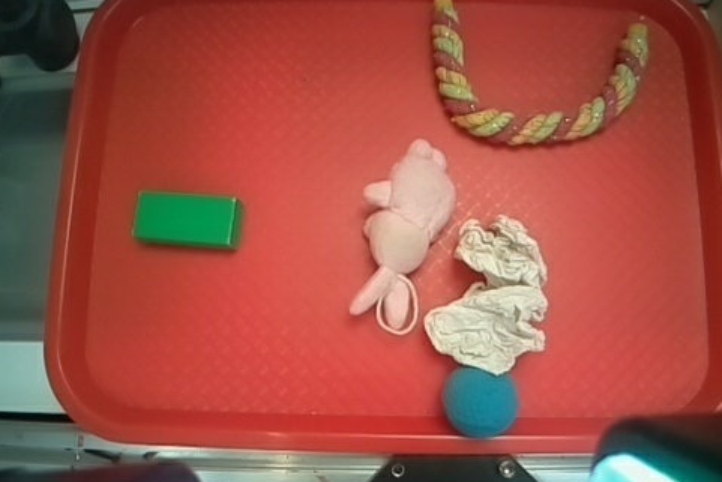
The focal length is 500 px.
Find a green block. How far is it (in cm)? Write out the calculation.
Location: (188, 219)
Edge pixels: (133, 216), (241, 223)
Apparent size = √((241 − 133)² + (223 − 216)²) = 108 px
True size ≈ 6.4 cm
Depth = focal length × true size ÷ apparent size = 500 × 6.4 ÷ 108 = 29.6 cm
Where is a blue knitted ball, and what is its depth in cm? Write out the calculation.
Location: (479, 403)
Edge pixels: (444, 396), (517, 411)
Apparent size = √((517 − 444)² + (411 − 396)²) = 75 px
True size ≈ 4.0 cm
Depth = focal length × true size ÷ apparent size = 500 × 4.0 ÷ 75 = 26.7 cm
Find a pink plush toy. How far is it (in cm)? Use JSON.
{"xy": [401, 234], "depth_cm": 26.5}
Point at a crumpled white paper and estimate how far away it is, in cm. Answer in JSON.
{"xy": [493, 301], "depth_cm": 26.3}
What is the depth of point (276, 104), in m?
0.30
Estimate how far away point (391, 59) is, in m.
0.30
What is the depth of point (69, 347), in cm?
27.7
